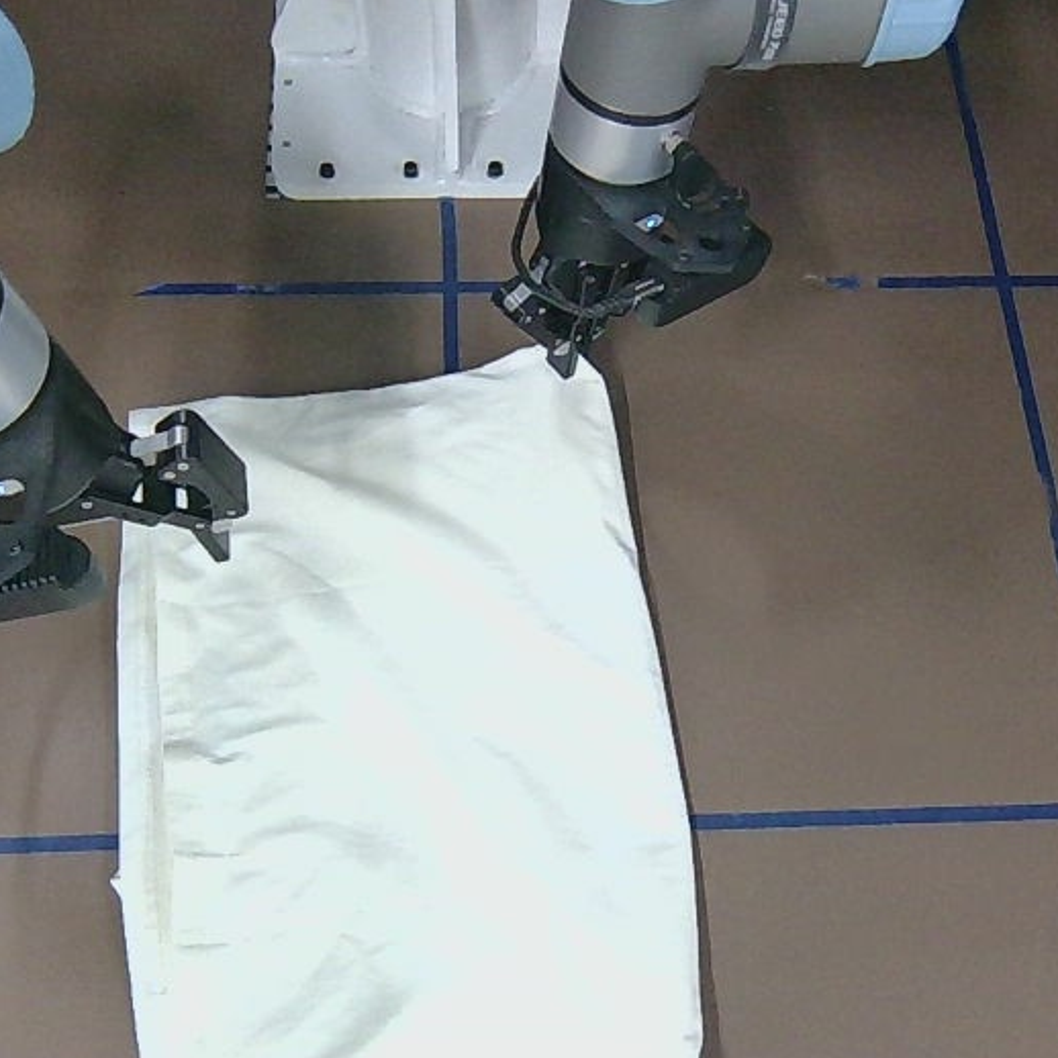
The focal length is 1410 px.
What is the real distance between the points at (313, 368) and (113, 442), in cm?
36.0
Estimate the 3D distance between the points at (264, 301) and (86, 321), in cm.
12.2
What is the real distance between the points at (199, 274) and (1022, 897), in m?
0.686
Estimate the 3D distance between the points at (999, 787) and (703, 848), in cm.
18.8
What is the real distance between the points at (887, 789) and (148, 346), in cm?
57.3
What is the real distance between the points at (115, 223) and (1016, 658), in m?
0.692
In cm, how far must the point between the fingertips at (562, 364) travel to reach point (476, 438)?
7.6
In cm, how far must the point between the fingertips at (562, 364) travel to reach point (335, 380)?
15.8
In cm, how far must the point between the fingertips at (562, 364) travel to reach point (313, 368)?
17.5
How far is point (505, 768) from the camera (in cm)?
83.7
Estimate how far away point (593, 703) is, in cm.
85.5
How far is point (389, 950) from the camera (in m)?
0.792
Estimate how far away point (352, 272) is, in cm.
100.3
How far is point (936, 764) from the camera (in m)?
0.865
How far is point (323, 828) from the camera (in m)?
0.825
